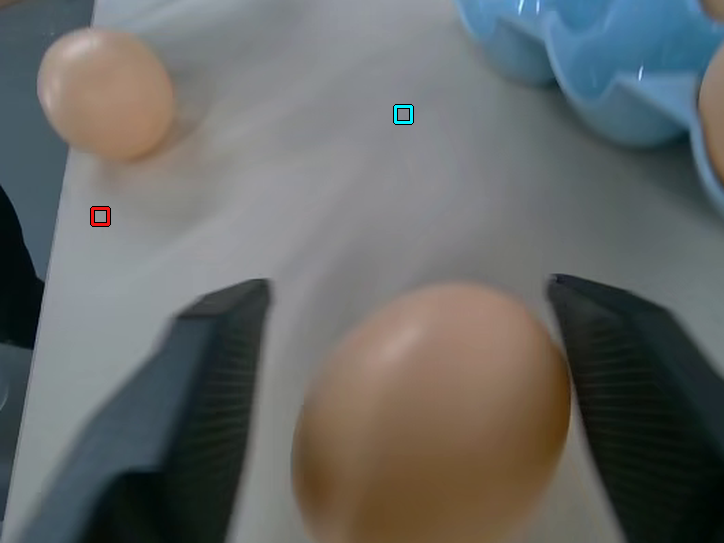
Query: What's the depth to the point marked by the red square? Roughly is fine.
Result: I'd estimate 0.18 meters.
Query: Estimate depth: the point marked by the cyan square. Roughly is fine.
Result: That's 0.18 meters.
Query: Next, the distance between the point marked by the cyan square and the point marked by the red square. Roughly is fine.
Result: Roughly 0.10 meters in a straight line.
